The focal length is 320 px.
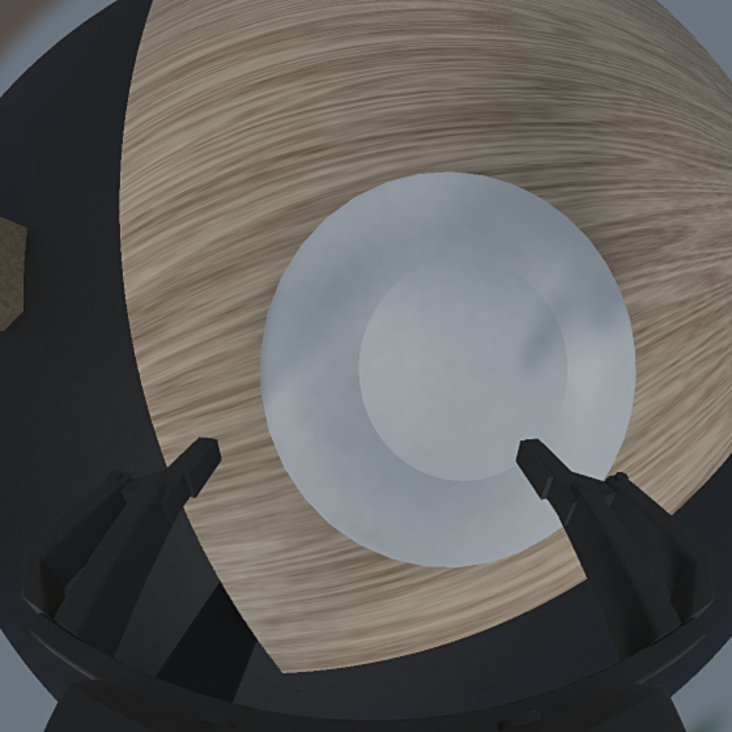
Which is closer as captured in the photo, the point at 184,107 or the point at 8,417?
the point at 184,107

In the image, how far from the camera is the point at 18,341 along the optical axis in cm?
90.3

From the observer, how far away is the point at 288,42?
144mm

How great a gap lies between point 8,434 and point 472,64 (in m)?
2.134

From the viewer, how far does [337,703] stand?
35.12 inches

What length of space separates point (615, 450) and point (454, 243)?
0.427 ft

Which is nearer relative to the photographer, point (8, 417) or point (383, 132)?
point (383, 132)

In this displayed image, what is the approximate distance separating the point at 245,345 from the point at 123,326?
1.118m

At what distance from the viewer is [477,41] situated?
14.6 cm

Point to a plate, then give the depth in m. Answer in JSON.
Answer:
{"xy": [445, 366], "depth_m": 0.138}

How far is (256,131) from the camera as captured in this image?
0.143m

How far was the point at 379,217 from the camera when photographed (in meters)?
0.128

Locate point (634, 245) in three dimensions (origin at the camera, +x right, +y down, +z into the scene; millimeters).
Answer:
(170, -76, 144)

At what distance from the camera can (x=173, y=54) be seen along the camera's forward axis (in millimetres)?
144

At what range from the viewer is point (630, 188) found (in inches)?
5.71

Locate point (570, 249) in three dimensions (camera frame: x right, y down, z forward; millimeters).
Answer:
(100, -57, 129)

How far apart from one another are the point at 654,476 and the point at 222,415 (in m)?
0.259
